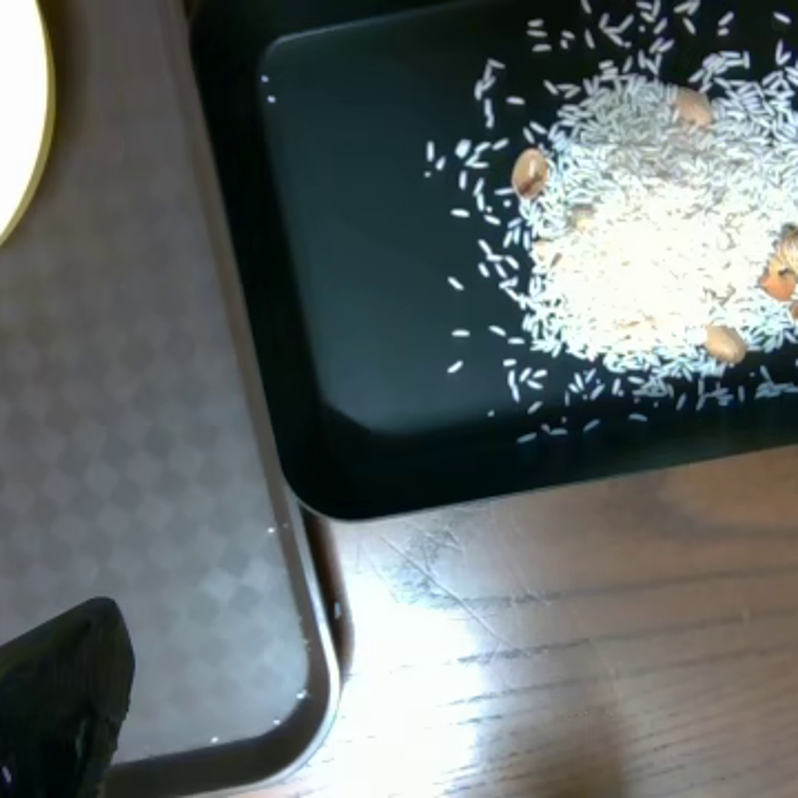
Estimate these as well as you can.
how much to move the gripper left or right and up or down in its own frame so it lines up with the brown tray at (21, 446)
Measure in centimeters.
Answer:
Left 18.0 cm; down 6.6 cm
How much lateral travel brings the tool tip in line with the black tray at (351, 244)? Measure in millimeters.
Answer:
Left 47 mm
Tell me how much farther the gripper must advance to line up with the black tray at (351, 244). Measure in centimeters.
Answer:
About 20.1 cm
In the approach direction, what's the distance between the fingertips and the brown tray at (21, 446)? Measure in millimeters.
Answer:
About 178 mm
